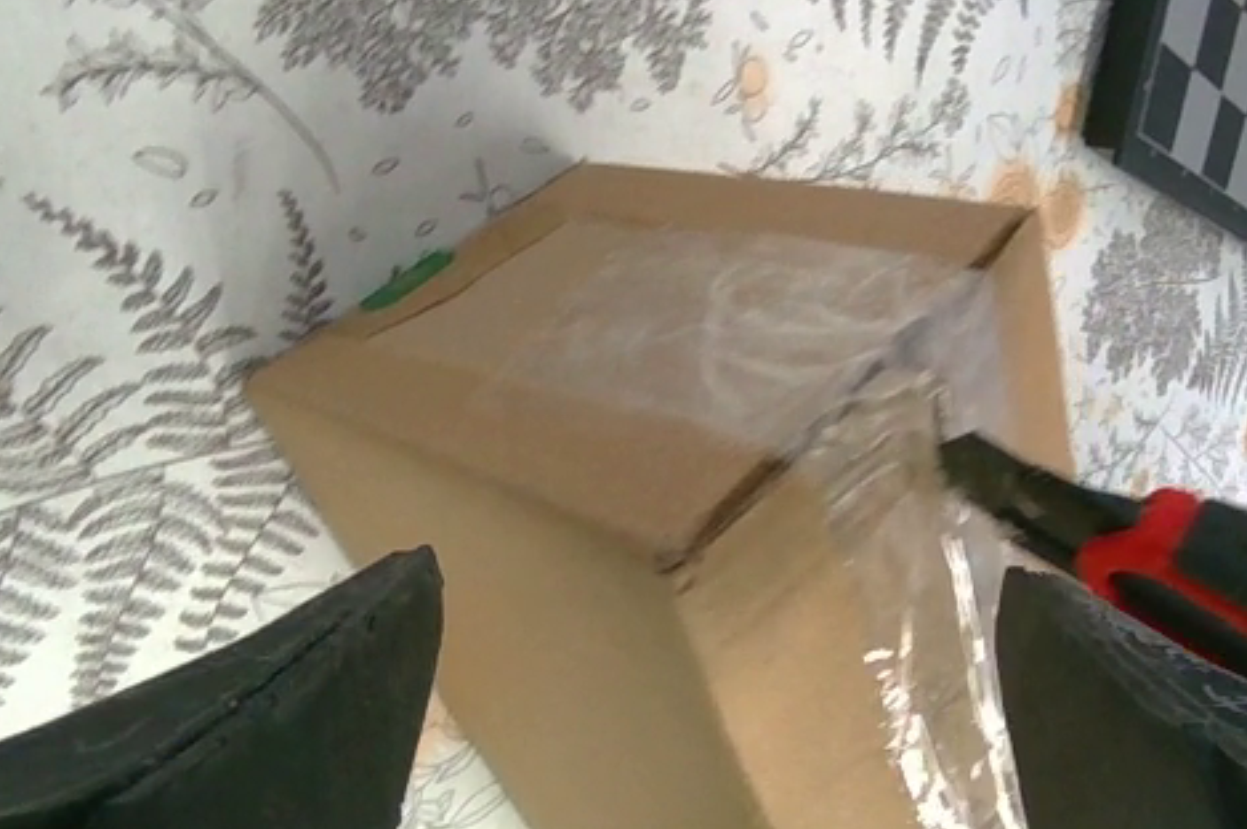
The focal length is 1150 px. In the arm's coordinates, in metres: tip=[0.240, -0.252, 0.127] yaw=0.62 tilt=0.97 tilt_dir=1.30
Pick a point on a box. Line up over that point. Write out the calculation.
Box: at (639, 413)
Where the gripper would land: (725, 596)
Gap right in the picture: about 0.007 m (as if seen from straight overhead; perspective puts the point's pixel left of the landing spot)
Gap up in the picture: about 0.018 m
Picture right, in the arm's axes = (cos(yaw), sin(yaw)) = (cos(0.62), sin(0.62)) = (0.814, 0.581)
Picture up, in the arm's axes = (-sin(yaw), cos(yaw)) = (-0.581, 0.814)
Move = gap right * picture right + gap up * picture up = 0.007 * (0.814, 0.581) + 0.018 * (-0.581, 0.814) = (-0.005, 0.019) m
New position = tip + move = (0.240, -0.252) + (-0.005, 0.019) = (0.235, -0.233) m
Length of the move = sqrt((-0.005)^2 + 0.019^2) = 0.01965 m
Lined up to begin with (within 0.02 m)? 0.01965 < 0.02, so yes
